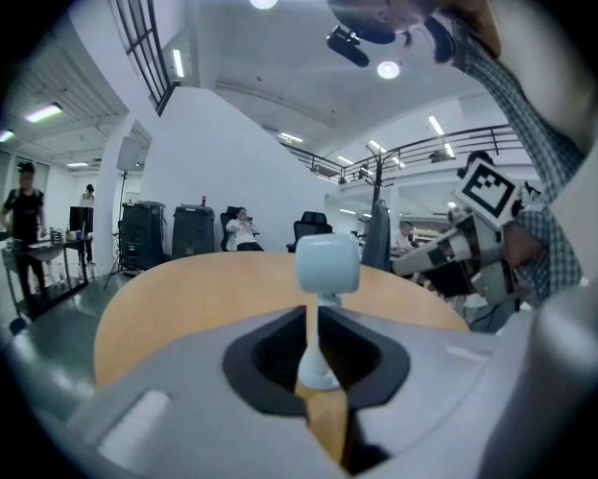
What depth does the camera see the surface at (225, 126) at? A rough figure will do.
About 1.9 m.
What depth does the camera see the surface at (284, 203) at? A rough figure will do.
About 2.5 m.
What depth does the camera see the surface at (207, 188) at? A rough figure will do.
About 1.9 m.
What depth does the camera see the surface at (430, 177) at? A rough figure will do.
About 2.0 m.
